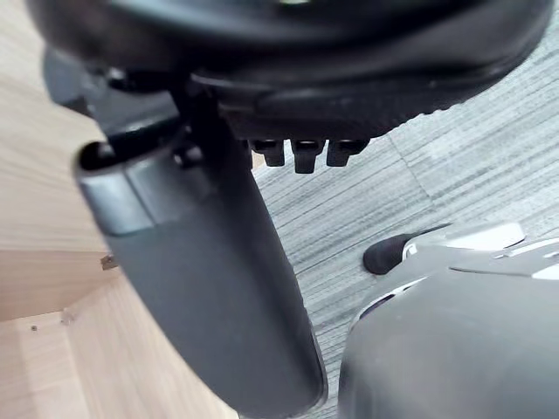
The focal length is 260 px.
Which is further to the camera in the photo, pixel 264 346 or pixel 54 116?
pixel 54 116

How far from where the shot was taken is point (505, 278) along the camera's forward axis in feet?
0.368

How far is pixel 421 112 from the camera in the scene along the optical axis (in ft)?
0.198

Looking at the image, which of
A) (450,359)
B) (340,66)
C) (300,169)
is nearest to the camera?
(340,66)

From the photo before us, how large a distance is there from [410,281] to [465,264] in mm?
28

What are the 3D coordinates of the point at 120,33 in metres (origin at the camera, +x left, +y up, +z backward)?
(0.025, 0.027, -0.040)

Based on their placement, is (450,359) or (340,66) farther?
(450,359)

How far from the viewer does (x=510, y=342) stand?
0.072m

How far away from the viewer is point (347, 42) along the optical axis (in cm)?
4.2

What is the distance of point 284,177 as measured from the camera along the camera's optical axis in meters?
0.653

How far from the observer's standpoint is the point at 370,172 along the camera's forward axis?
590 millimetres

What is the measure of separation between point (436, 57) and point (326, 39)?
0.78 inches

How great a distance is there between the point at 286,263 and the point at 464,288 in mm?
101

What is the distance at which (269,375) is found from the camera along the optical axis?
6.4 centimetres

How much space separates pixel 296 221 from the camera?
2.062 ft

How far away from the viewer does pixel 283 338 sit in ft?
0.204

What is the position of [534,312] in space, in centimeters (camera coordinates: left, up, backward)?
(-7.5, -3.0, -7.9)

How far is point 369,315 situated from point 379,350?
48 mm

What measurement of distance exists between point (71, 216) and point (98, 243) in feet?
0.343

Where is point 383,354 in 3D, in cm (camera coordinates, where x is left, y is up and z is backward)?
(-3.9, -5.6, -10.4)

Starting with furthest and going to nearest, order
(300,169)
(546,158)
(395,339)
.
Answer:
(546,158), (300,169), (395,339)

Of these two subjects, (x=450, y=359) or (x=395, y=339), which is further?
(x=395, y=339)

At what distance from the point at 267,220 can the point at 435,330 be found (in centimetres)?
8.4
